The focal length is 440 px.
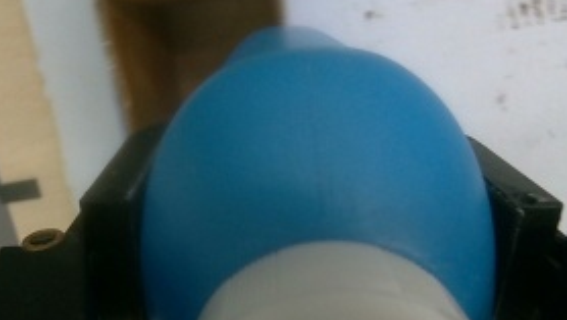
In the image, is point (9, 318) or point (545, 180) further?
point (545, 180)

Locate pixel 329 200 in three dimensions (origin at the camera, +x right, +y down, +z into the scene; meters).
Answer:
(0.007, 0.006, 0.068)

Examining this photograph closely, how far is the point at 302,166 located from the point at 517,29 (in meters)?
0.40

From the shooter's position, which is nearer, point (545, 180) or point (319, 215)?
point (319, 215)

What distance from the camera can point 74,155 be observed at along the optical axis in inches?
16.70

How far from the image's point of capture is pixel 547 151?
1.406 ft

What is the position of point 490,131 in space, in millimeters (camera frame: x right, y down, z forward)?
(191, -27, 422)

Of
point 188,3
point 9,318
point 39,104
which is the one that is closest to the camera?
point 9,318

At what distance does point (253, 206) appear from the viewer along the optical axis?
0.07 metres

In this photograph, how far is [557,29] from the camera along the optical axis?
401 mm

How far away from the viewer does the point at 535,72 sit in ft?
1.34

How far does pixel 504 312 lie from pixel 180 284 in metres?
0.06

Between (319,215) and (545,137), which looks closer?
(319,215)

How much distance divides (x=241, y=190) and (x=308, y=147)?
0.01 meters

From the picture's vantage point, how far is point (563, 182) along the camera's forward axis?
0.44m

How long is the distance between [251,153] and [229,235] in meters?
0.01

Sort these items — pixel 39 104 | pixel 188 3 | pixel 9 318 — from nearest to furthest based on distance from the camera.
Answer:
pixel 9 318
pixel 188 3
pixel 39 104

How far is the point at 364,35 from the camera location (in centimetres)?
39.5

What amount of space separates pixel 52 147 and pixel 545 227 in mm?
446

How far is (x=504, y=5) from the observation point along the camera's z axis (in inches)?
15.49

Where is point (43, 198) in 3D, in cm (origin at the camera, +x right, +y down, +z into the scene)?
(-24.8, 4.0, 44.3)

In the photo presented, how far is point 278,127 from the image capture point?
0.07m

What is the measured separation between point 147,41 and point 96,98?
0.409 ft
